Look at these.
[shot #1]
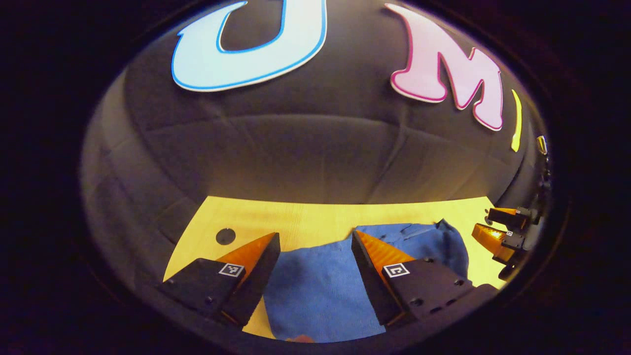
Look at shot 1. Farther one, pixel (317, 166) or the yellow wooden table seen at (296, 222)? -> the yellow wooden table seen at (296, 222)
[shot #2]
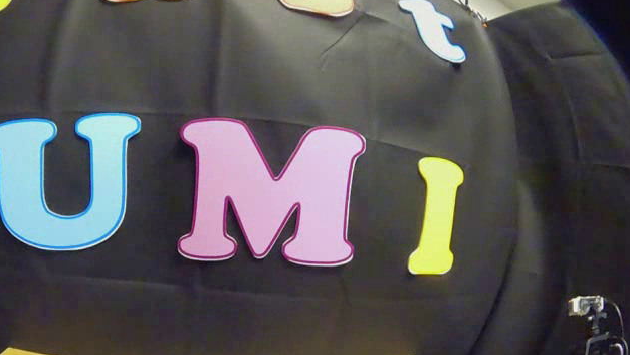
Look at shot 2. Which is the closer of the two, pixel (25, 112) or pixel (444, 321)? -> pixel (25, 112)
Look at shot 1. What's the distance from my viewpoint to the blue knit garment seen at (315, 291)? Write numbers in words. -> twenty-four centimetres
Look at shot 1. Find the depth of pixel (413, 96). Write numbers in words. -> seventeen centimetres
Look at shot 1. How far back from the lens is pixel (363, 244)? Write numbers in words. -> twelve centimetres
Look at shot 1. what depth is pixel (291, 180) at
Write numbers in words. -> thirty-three centimetres
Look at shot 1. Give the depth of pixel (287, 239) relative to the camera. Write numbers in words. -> thirty-seven centimetres
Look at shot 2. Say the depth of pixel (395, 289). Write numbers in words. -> seventy-two centimetres
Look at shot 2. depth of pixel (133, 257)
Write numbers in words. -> fifty-three centimetres
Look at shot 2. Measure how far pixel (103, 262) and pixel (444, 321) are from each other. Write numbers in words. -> ninety centimetres
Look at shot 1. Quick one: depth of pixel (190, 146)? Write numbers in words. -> twenty-four centimetres
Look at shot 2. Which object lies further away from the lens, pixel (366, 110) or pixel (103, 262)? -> pixel (366, 110)
